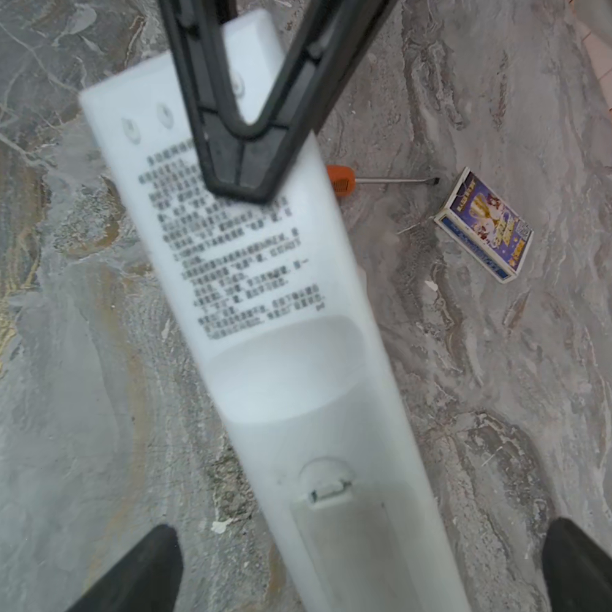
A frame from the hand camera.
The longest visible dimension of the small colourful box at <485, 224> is 90mm.
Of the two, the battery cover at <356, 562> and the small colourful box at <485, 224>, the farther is the small colourful box.
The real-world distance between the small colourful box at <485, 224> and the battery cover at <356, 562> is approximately 309mm.
